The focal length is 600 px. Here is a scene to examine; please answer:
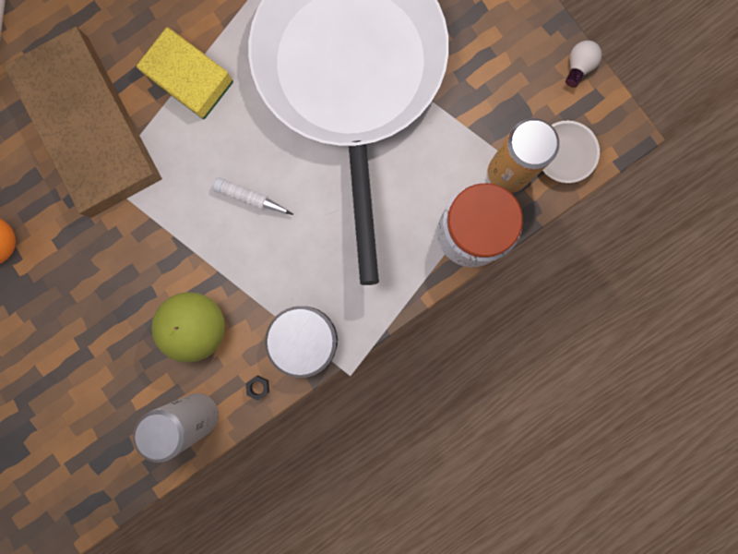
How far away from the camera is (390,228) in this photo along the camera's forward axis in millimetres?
750

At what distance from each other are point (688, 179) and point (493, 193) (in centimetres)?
114.6

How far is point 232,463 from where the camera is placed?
60.44 inches

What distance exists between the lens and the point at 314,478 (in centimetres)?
152.7

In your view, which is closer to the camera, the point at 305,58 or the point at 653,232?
the point at 305,58

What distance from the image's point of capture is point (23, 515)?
2.439 feet

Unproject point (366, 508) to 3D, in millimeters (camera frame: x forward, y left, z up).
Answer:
(1518, 6, -584)

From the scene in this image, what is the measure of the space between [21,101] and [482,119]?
570mm

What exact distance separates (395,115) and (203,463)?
0.492 metres

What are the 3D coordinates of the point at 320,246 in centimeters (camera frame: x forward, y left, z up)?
(75.1, 6.1, 3.9)

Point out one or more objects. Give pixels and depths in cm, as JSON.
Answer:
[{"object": "pan", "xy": [350, 79], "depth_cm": 75.8}, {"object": "nut", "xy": [250, 388], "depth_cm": 73.4}, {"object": "can", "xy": [174, 427], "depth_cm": 61.0}, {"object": "jar", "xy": [480, 224], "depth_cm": 63.8}]

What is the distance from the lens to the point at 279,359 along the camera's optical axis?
2.328 ft

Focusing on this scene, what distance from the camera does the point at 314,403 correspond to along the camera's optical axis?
5.045ft

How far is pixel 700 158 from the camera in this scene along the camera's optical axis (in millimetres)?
1544

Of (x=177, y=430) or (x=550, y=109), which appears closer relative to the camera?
(x=177, y=430)

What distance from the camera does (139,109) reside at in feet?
2.523

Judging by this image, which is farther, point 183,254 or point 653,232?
point 653,232

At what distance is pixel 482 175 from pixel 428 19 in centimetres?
20.2
